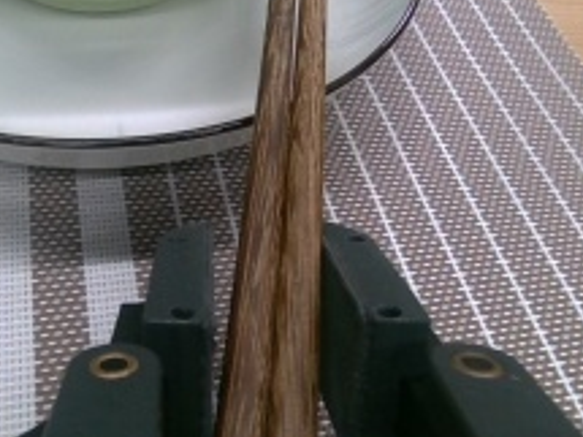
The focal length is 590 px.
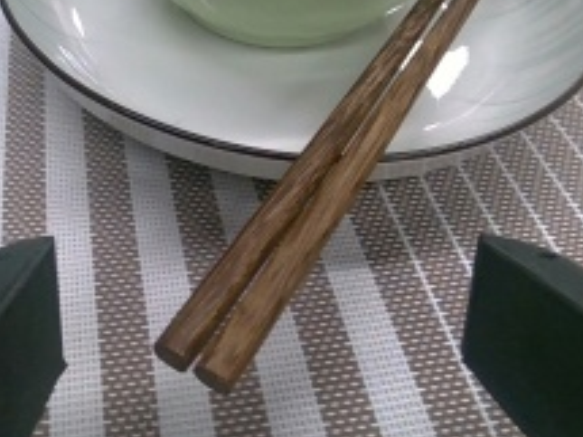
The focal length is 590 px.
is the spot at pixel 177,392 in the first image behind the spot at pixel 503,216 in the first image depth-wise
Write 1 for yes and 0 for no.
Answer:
0
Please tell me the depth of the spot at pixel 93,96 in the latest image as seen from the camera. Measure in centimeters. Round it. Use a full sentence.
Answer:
From the lens, the spot at pixel 93,96 in the latest image is about 13 cm away.
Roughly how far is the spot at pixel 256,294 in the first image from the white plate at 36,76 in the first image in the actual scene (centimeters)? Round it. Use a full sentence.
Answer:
The distance of the spot at pixel 256,294 in the first image from the white plate at 36,76 in the first image is about 10 cm.
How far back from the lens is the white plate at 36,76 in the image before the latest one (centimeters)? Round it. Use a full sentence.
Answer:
The scene depth at the white plate at 36,76 in the image before the latest one is 15 cm.
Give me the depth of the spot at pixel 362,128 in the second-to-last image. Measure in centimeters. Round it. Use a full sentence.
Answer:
The distance between the lens and the spot at pixel 362,128 in the second-to-last image is 17 cm.
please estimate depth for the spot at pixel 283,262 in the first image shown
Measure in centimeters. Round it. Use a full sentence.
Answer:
The spot at pixel 283,262 in the first image shown has a depth from the camera of 9 cm.
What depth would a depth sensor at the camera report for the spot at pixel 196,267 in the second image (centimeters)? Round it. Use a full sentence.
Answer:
In camera coordinates, the spot at pixel 196,267 in the second image has a depth of 14 cm.
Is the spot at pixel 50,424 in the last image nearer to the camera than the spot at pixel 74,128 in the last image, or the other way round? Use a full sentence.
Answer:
Comparing the spot at pixel 74,128 in the last image and the spot at pixel 50,424 in the last image, the smaller distance from the camera belongs to the spot at pixel 50,424 in the last image.
